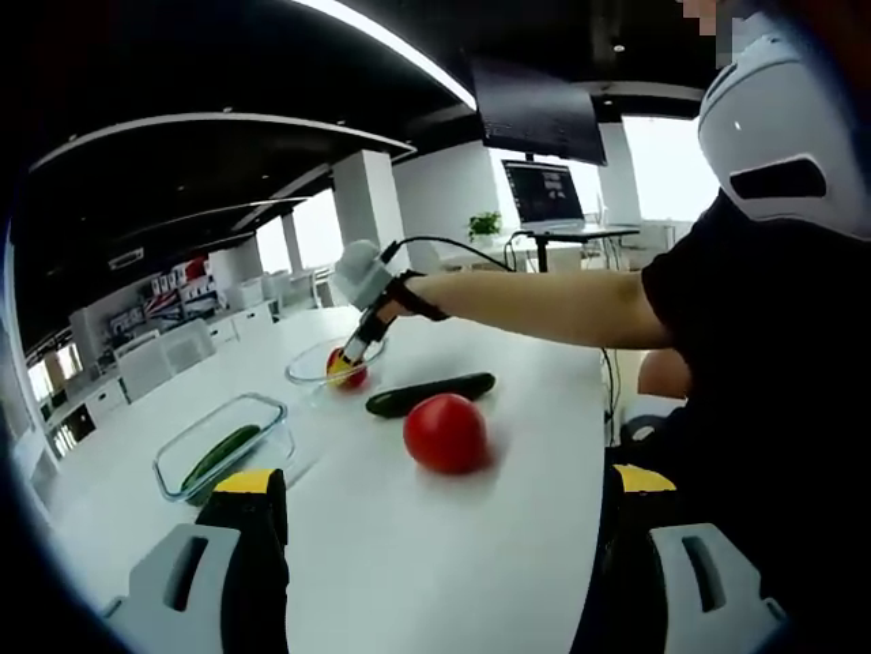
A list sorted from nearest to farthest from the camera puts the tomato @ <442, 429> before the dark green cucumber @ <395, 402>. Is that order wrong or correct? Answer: correct
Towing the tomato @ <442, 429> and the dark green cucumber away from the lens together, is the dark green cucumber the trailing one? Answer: no
